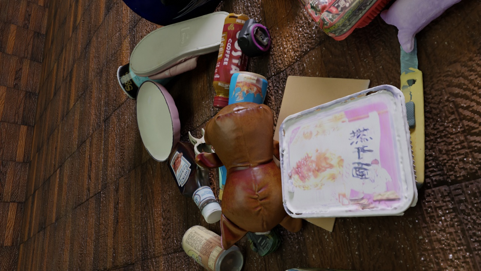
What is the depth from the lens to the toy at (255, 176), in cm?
50.5
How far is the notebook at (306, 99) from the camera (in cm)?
51.0
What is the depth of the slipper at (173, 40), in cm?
75.8
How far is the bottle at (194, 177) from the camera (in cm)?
68.9
